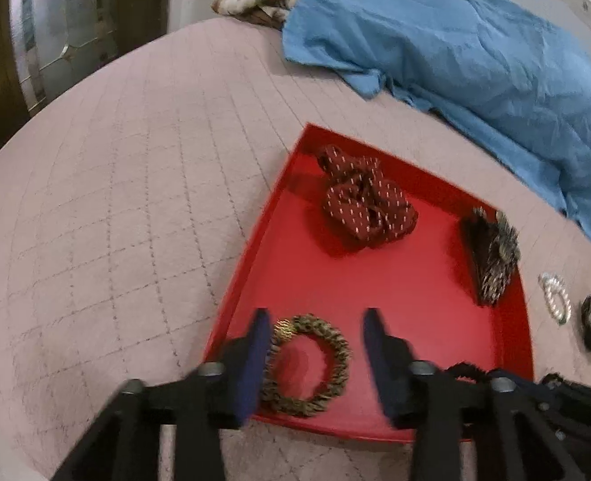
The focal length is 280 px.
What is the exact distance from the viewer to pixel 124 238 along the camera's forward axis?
17.6 centimetres

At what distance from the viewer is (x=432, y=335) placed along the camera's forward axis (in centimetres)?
17.8

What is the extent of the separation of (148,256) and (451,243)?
0.263 meters

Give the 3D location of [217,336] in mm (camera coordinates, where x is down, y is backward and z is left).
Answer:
(47, -127, 39)

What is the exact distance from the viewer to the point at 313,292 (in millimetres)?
180

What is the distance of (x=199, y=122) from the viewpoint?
269 mm

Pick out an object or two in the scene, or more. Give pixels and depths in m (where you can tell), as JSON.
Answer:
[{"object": "red tray", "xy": [410, 339]}, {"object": "dark red dotted scrunchie", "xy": [365, 202], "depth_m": 0.209}, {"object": "pearl bracelet", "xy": [555, 298]}, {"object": "jewelled flower clip", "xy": [493, 249], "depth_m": 0.194}, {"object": "blue cloth", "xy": [477, 65], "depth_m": 0.340}]

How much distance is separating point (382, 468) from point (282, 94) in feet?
1.337

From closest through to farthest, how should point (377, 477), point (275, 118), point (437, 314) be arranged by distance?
point (377, 477) → point (437, 314) → point (275, 118)

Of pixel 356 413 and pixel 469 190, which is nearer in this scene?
pixel 356 413

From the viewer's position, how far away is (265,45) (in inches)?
16.73

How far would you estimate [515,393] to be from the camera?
0.170 feet

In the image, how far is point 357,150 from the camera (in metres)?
0.244

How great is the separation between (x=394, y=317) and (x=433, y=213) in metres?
0.133

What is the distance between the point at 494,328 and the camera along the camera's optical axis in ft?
0.632

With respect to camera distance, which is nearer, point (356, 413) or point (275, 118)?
point (356, 413)

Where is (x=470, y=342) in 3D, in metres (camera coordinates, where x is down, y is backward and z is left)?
(0.084, -0.181, -0.142)

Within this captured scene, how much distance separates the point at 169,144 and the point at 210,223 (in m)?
0.112
